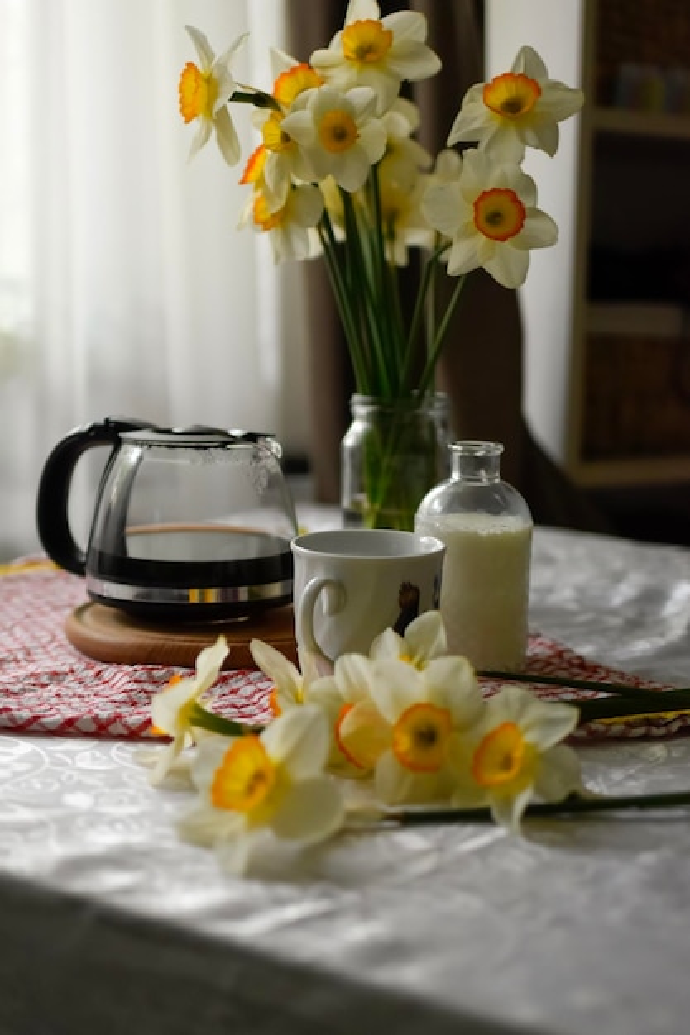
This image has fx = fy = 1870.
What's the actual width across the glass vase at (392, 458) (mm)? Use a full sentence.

The real-world width of the glass vase at (392, 458) is close to 78 mm.

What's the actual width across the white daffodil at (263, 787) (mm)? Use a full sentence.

The real-world width of the white daffodil at (263, 787) is close to 85 mm.

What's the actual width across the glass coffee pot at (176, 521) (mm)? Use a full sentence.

The real-world width of the glass coffee pot at (176, 521) is close to 175 mm.

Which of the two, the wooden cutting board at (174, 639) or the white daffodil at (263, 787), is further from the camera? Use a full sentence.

Of the two, the wooden cutting board at (174, 639) and the white daffodil at (263, 787), the farther is the wooden cutting board.

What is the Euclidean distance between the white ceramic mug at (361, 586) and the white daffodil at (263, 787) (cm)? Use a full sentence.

From the white ceramic mug at (361, 586) to the white daffodil at (263, 787) it is 20.8 cm.

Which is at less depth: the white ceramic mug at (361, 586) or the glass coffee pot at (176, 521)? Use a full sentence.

Of the glass coffee pot at (176, 521) and the white ceramic mug at (361, 586), the one nearer the lens is the white ceramic mug.

